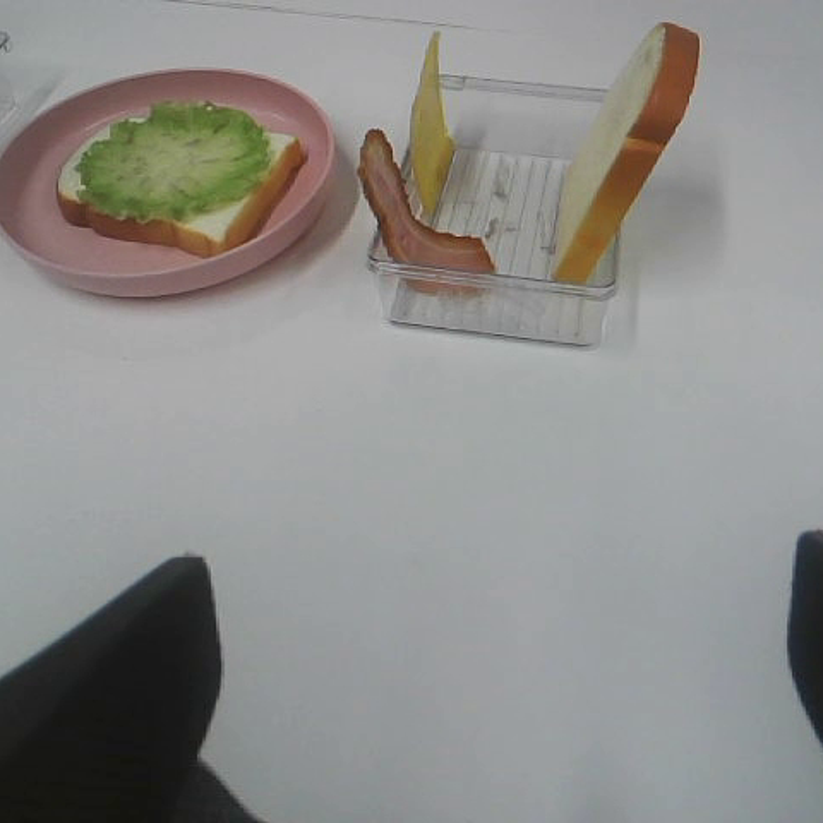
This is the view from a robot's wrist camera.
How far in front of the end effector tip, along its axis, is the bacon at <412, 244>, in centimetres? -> 36.1
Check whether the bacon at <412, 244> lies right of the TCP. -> No.
